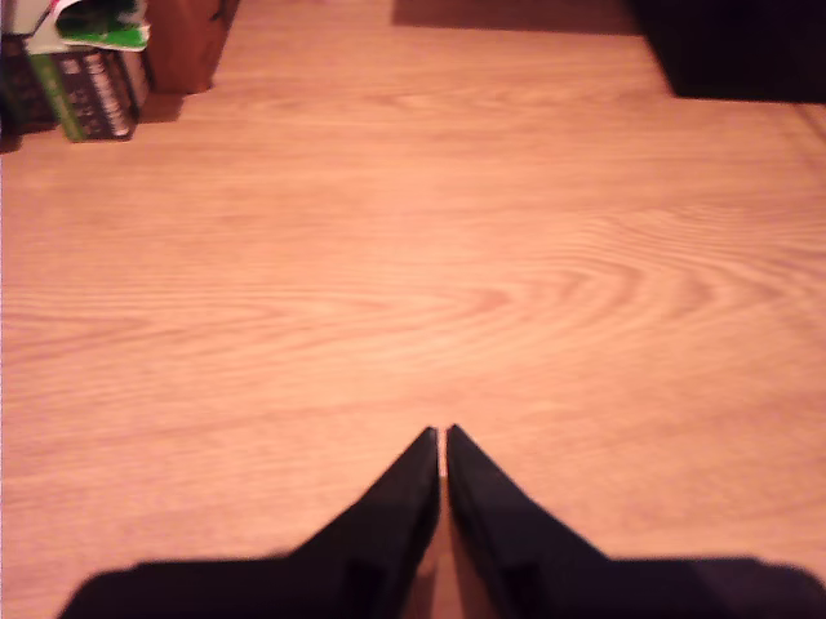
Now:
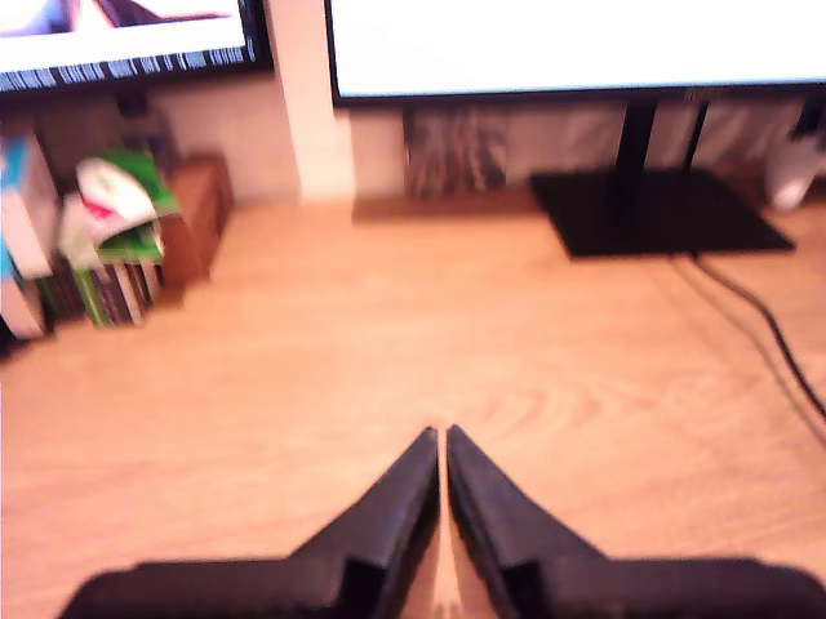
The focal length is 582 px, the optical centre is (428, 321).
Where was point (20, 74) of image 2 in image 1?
out of view
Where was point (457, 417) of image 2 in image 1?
[526, 295]
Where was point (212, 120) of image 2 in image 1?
out of view
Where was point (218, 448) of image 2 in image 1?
[224, 308]
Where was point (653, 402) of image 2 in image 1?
[779, 294]
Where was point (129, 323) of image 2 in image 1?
[110, 133]
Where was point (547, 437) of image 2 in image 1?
[642, 329]
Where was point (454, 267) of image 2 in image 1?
[524, 91]
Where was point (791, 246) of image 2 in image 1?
out of view
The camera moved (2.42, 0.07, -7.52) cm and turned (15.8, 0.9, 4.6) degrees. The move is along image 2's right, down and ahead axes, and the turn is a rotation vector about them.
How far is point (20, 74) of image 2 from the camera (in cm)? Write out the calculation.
Same point in image 1: out of view, so can't triangulate
Estimated depth ≈ 38.2 cm
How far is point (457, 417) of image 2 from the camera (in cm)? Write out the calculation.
Same point in image 1: (526, 295)
Lens distortion: small
Without the rotation = (526, 295) rotated by (-15.8, -0.9, -4.6) degrees = (523, 450)
Parallax in x = 523 − 457 = 66 px
Pixels from centre = 523 − 428 = 95 px
Depth = (focal length × move right − pixels from centre × move ahead) / parallax = (582 × 2.42 − 95 × (-7.52)) / 66 = (1408.44 − (-714.4)) / 66 = 2122.84 / 66 = 32.2 cm
